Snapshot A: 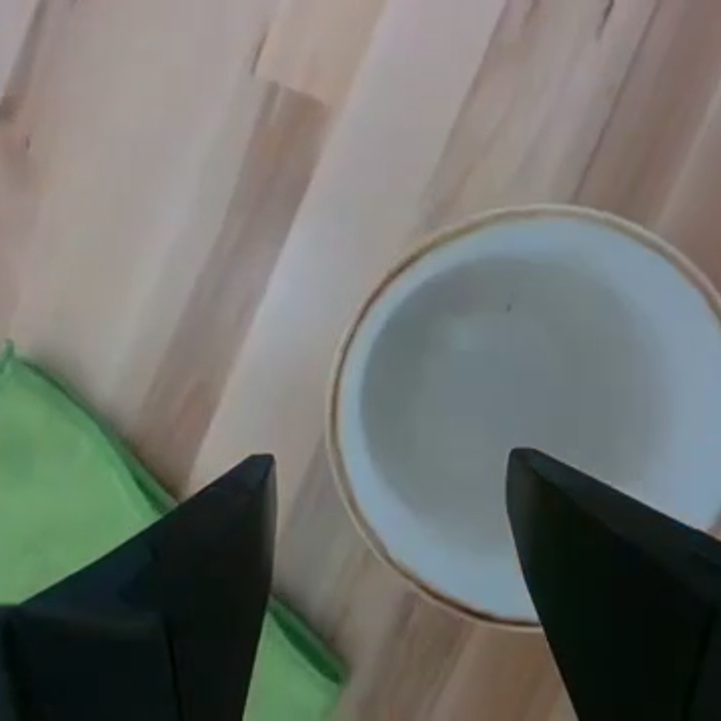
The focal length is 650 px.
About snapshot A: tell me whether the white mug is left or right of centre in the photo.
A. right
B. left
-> A
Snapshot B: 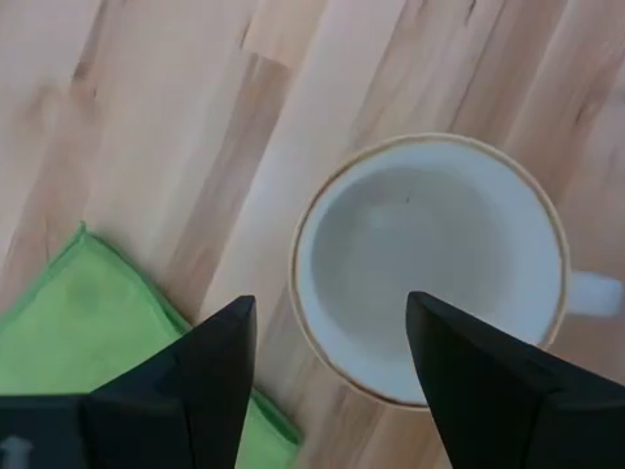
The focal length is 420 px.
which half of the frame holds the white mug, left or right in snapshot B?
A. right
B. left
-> A
